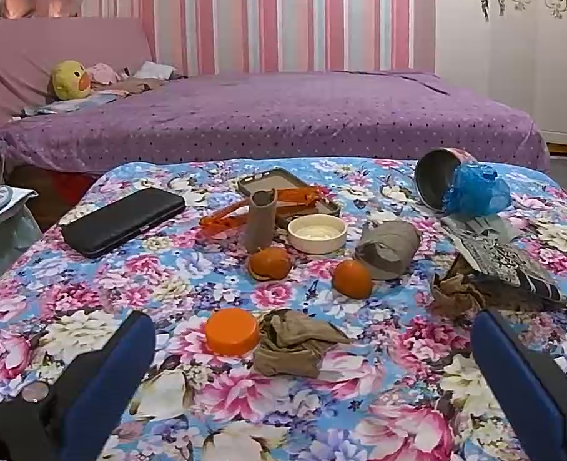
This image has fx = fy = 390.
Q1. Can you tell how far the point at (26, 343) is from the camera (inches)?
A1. Approximately 10.0in.

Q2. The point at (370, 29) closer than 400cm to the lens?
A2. yes

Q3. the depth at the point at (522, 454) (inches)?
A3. It's roughly 6.4in from the lens.

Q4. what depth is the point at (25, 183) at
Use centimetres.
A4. It's about 127.7cm away.

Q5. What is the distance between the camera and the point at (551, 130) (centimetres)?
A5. About 225.8cm.

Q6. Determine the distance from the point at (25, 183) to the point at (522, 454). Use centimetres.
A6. approx 164.1cm

